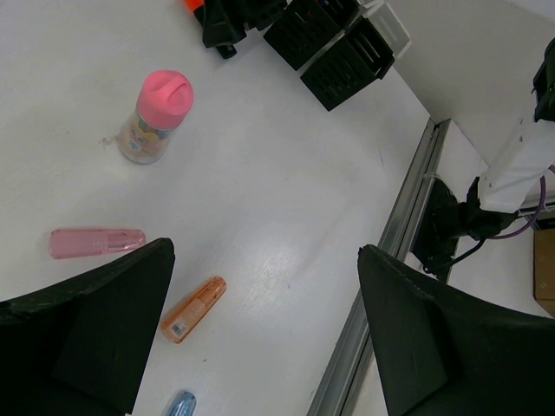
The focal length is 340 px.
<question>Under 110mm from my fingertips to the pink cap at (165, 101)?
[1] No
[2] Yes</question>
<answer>1</answer>
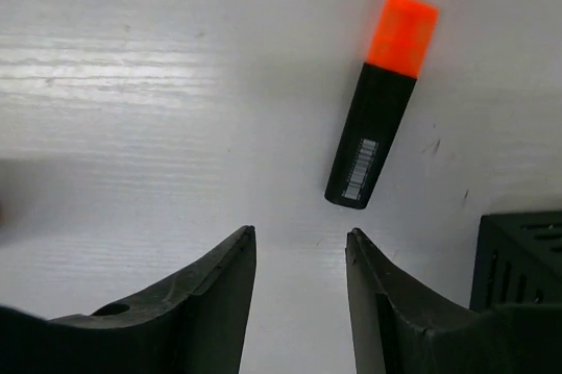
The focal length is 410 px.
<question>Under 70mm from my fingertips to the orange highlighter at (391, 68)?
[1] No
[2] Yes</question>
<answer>1</answer>
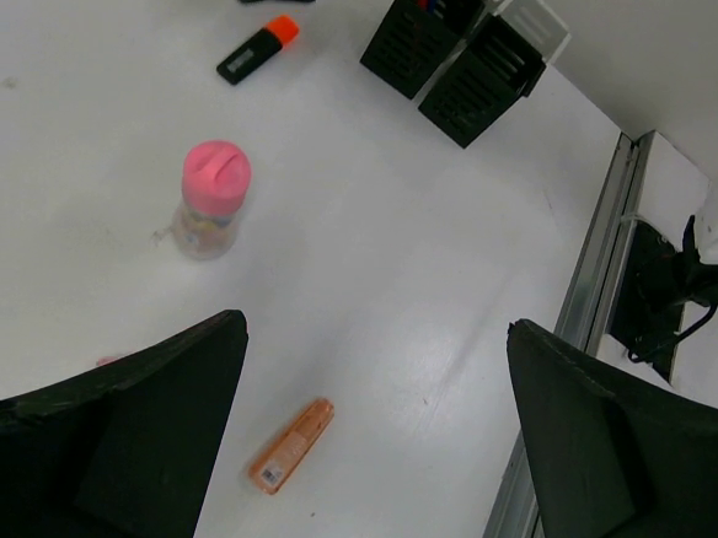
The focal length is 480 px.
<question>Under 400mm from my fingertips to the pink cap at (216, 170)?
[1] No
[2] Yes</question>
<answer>2</answer>
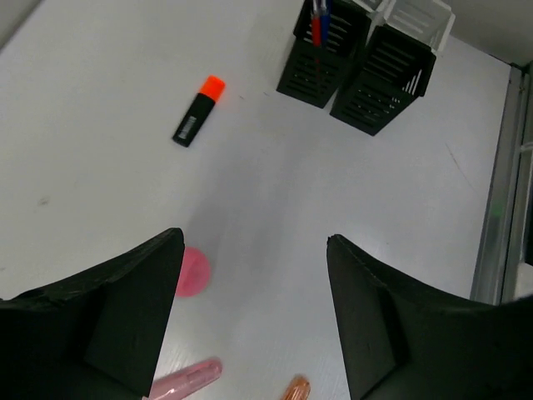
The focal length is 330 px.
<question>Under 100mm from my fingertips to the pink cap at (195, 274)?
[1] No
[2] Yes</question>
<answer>1</answer>
